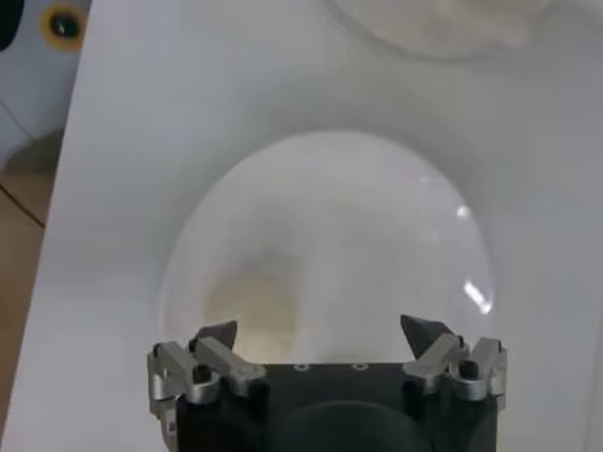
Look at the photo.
Any idea how far point (202, 167) is from the plate at (349, 235)? Answer in a sentence.
The distance separating point (202, 167) and the plate at (349, 235) is roughly 144 millimeters.

How far off is the plate at (349, 235) from whoever took this picture? Answer in a sentence.
Along the camera's viewing axis, the plate at (349, 235) is 376 millimeters out.

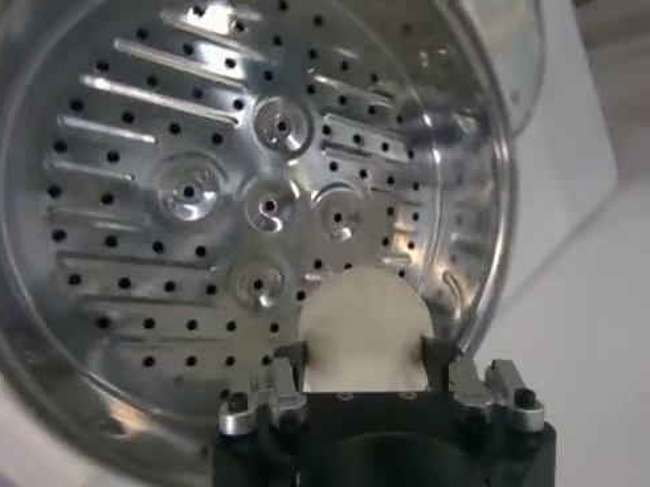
Any idea how far point (538, 215) is from point (540, 46)? Answer in a sentence.
The distance separating point (538, 215) and point (540, 46) is roughly 232 millimeters.

How far off is the baozi at (362, 331) from whoever took this picture? Answer in a sentence.
Along the camera's viewing axis, the baozi at (362, 331) is 233 millimeters out.

